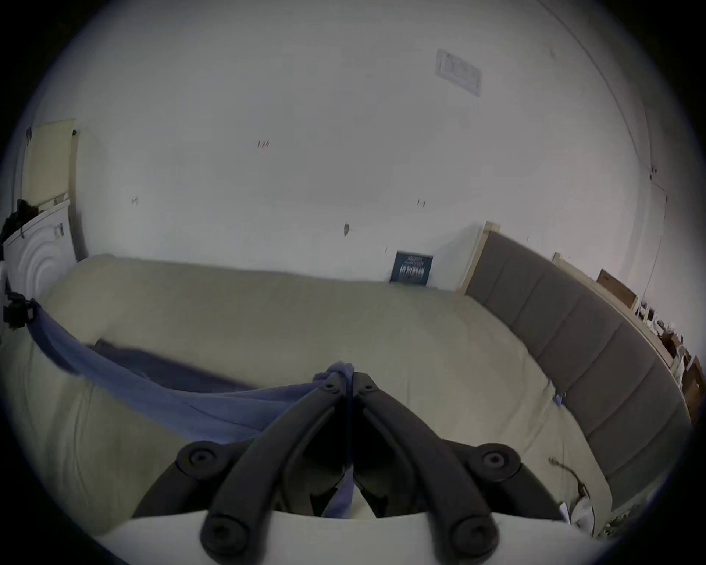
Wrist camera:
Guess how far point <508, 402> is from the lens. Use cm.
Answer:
33 cm or so.
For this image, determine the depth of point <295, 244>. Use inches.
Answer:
Approximately 31 in.
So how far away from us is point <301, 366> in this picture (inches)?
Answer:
15 in, roughly.
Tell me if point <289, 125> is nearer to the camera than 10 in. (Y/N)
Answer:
N.
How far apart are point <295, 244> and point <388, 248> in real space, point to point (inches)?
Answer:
Approximately 15 in.
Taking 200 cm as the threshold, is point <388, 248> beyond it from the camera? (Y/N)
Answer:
N.
